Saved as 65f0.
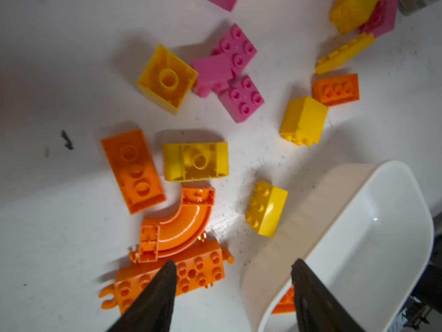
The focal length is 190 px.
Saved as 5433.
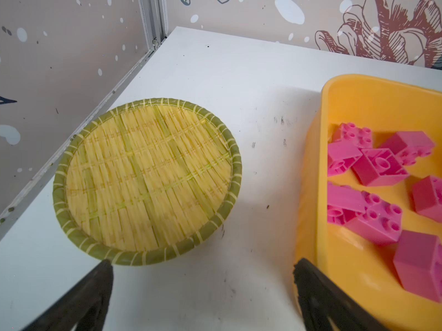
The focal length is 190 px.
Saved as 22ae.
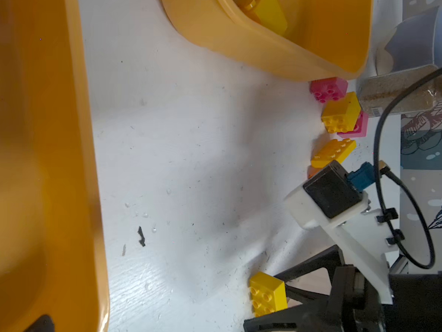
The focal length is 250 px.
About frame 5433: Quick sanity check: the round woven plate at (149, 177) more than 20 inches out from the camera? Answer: No
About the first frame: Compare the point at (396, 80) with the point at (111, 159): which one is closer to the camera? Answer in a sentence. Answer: Out of the point at (396, 80) and the point at (111, 159), closest to the camera is the point at (111, 159).
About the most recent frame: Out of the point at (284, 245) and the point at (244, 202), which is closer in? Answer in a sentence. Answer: Of the point at (284, 245) and the point at (244, 202), the lower depth value goes to the point at (244, 202).
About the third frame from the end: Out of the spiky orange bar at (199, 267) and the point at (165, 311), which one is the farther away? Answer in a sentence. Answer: Ranking the spiky orange bar at (199, 267) and the point at (165, 311) by depth, the farther comes out as the spiky orange bar at (199, 267).
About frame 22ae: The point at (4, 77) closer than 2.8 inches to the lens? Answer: No
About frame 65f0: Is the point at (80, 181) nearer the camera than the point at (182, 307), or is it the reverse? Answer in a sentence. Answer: In the depth comparison of the point at (80, 181) and the point at (182, 307), the closer one is the point at (80, 181).
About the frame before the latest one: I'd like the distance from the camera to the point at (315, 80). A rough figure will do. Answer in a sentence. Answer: The range from the camera to the point at (315, 80) is 13 inches.
